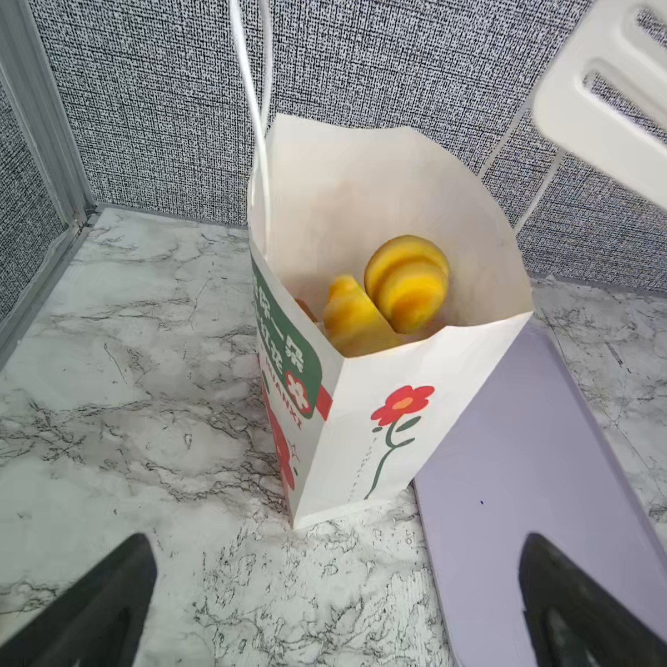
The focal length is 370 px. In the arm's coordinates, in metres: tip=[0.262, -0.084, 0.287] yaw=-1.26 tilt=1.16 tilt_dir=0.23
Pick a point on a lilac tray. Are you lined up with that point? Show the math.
Lilac tray: pixel (522, 471)
Spot straight below the gripper: (264, 628)
Offset right in the picture ≈ 0.277 m
Offset up in the picture ≈ 0.139 m
Picture right, in the arm's axes = (cos(yaw), sin(yaw)) = (cos(-1.26), sin(-1.26)) = (0.306, -0.952)
Picture up, in the arm's axes = (-sin(yaw), cos(yaw)) = (0.952, 0.306)
Move = offset right × picture right + offset up × picture up = 0.277 × (0.306, -0.952) + 0.139 × (0.952, 0.306) = (0.217, -0.221) m
Target = tip + move = (0.262, -0.084) + (0.217, -0.221) = (0.479, -0.305) m
Distance to move = √(0.217² + (-0.221)²) = 0.310 m
Lined up (within 0.02 m)? 0.310 ≥ 0.02, so no
